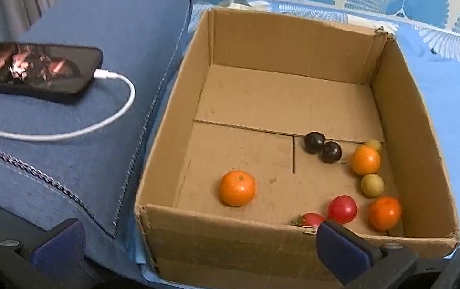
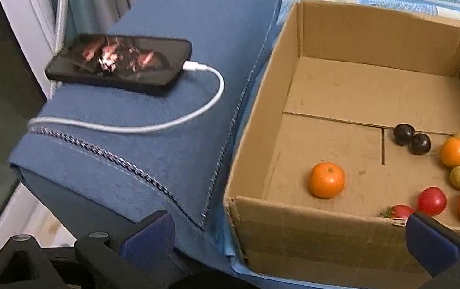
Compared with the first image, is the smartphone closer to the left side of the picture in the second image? no
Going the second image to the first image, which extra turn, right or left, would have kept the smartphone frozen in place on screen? left
